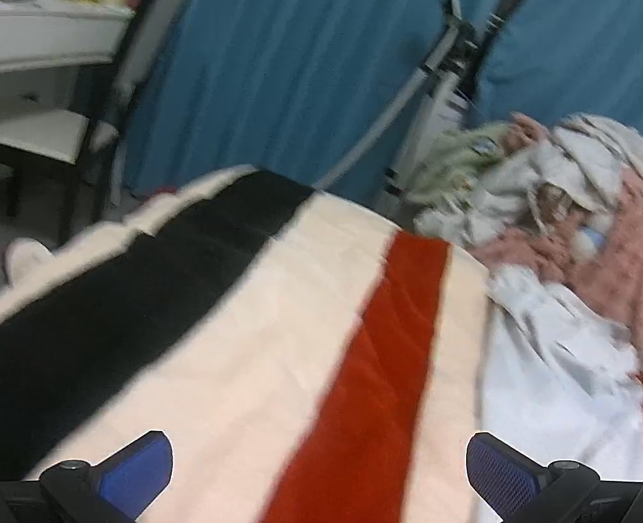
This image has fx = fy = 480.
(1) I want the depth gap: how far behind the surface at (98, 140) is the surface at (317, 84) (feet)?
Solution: Around 1.1 feet
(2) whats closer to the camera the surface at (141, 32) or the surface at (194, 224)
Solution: The surface at (194, 224)
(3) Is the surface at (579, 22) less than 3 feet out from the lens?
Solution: No
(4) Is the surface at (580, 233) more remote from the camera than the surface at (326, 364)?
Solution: Yes
